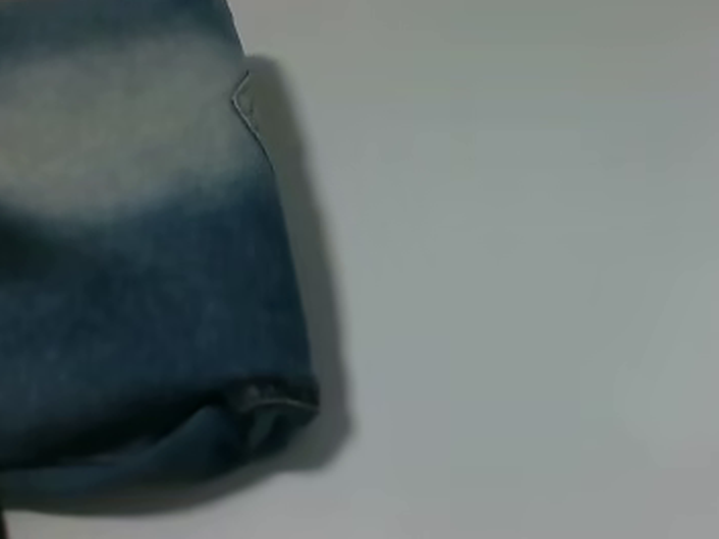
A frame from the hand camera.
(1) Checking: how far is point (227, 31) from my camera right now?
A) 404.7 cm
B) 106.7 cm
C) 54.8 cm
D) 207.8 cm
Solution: C
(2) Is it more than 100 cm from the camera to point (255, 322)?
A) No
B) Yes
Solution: A
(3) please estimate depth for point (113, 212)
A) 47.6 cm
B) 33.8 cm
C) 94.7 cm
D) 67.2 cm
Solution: A
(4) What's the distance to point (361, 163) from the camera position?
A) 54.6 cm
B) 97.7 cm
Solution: A
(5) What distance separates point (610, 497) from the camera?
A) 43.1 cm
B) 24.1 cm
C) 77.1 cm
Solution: A
